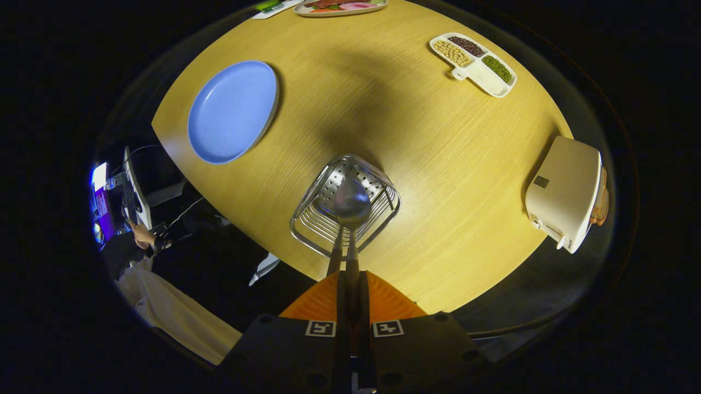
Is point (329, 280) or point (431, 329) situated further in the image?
point (329, 280)

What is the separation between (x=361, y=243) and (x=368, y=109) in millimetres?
224

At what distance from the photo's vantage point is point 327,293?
0.334 ft

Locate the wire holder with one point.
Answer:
[316, 232]

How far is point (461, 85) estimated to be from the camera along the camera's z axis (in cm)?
17.1

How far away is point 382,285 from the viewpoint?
0.369 ft

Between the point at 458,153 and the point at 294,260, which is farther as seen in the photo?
the point at 294,260

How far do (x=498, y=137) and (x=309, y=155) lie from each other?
0.29 metres

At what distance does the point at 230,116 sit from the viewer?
20.5 cm

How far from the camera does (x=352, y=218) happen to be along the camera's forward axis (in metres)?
0.17

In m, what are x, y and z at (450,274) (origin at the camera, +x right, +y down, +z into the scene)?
(0.190, 0.162, 0.296)

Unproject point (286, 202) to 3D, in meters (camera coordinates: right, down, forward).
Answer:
(-0.104, -0.003, 0.258)

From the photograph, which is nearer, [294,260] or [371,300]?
[371,300]

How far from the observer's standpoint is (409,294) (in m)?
0.32

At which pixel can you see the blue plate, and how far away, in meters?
(233, 112), 0.202 meters

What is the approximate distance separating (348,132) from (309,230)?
176mm

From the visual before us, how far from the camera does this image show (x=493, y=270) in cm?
29.1

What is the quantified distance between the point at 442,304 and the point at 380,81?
1.724ft

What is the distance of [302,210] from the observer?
9.95 inches
